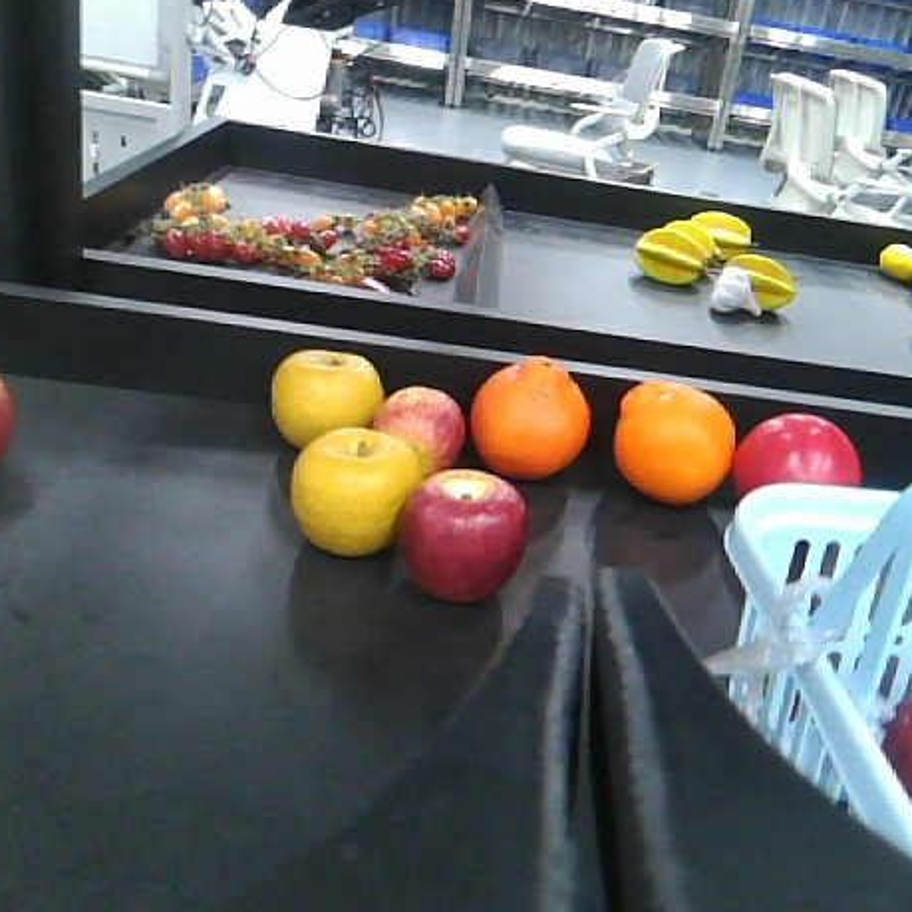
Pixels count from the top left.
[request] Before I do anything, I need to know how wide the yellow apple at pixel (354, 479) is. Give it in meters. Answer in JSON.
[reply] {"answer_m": 0.070}
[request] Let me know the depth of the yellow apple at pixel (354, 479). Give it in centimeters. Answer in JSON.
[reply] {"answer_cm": 59.9}
